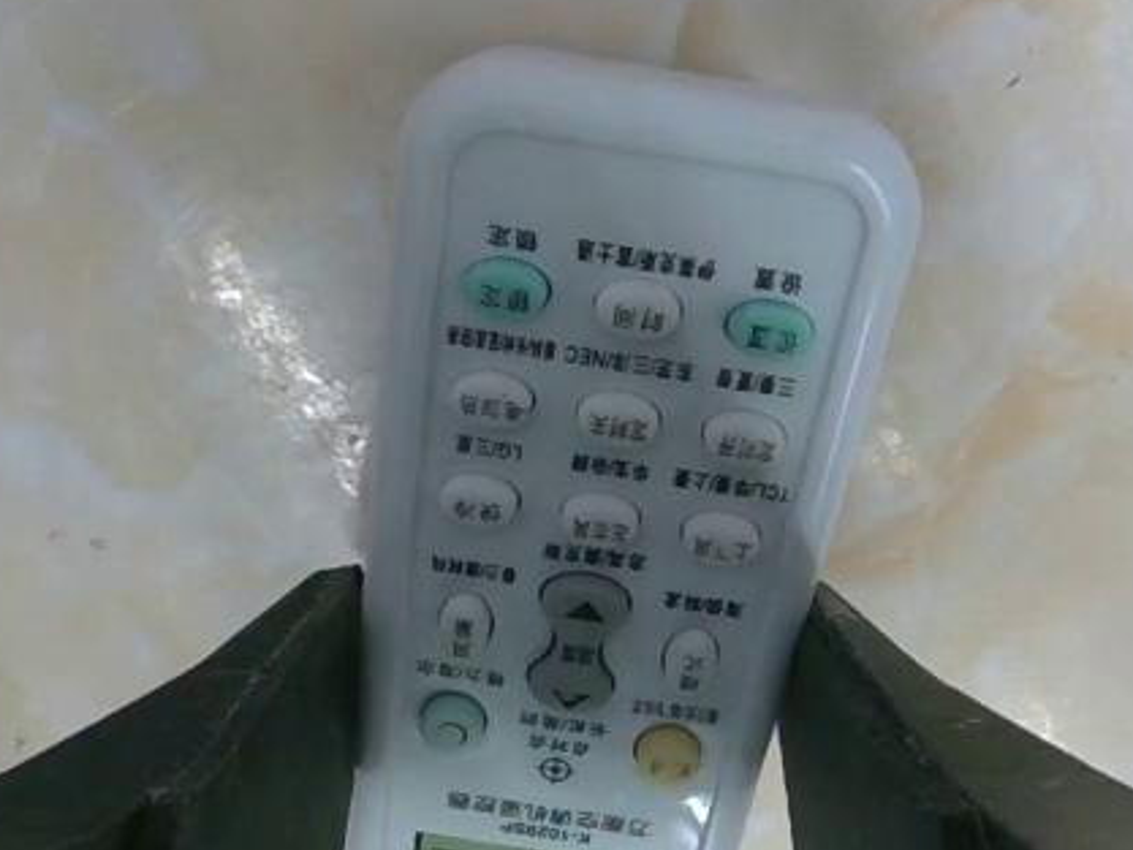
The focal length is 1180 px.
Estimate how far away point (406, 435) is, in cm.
11.7
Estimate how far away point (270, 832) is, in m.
0.100
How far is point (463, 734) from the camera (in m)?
0.135
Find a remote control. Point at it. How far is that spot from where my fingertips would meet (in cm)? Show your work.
Where the fingertips would meet: pixel (565, 612), depth ≈ 14.9 cm
Remote control: pixel (661, 221), depth ≈ 10.9 cm
Ahead = object depth − fingertip depth = 10.9 − 14.9 = -4.0 cm
Right of the fingertips ≈ 0.9 cm
Down from the fingertips ≈ -4.1 cm
Straight-line distance = √(ahead² + right² + down²) = √((-4.0)² + 0.9² + (-4.1)²) = 5.8 cm
